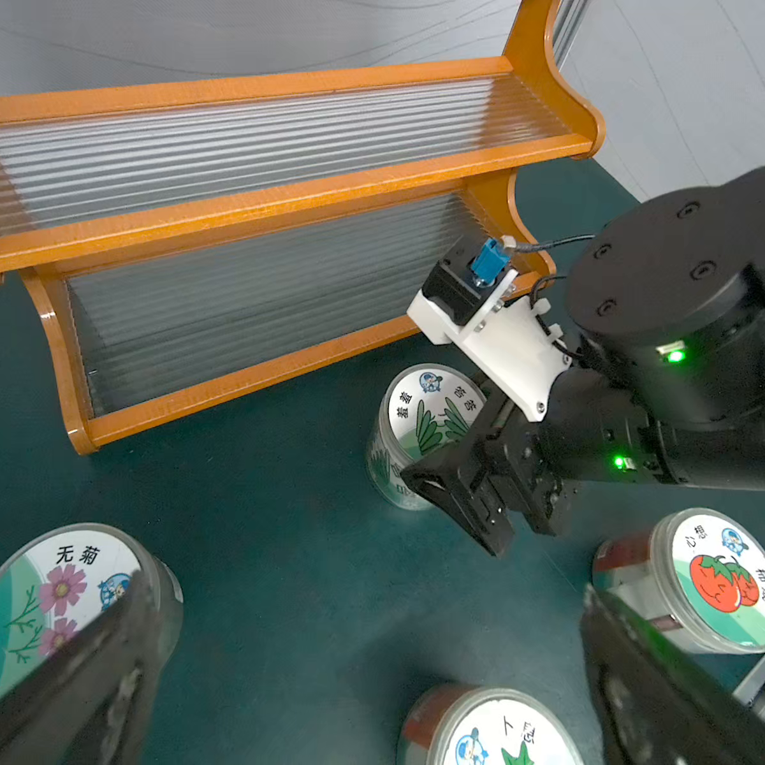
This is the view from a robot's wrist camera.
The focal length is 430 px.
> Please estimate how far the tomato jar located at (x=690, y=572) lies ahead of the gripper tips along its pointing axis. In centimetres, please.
I'd say 13.3 cm.
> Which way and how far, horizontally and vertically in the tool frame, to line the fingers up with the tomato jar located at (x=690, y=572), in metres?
It's 0.211 m to the right and 0.151 m down.
